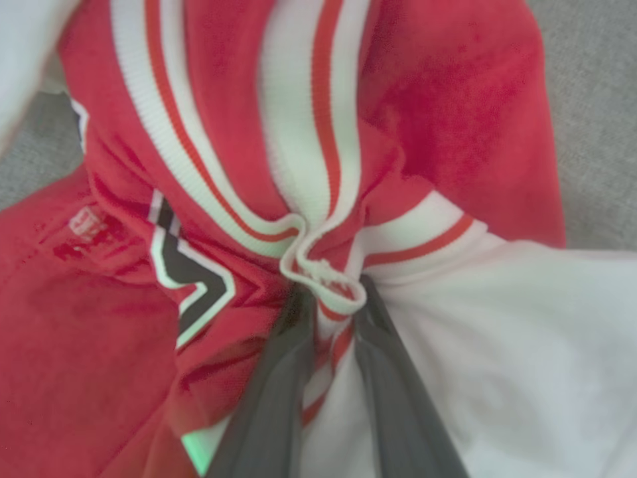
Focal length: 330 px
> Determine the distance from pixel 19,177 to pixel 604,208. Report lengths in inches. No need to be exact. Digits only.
7
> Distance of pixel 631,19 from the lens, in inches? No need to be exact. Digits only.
4
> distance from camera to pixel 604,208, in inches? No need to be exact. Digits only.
4
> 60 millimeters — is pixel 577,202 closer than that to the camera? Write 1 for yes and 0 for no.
0
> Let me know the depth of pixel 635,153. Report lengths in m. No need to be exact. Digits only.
0.10
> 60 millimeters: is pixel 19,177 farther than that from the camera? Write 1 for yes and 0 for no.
1
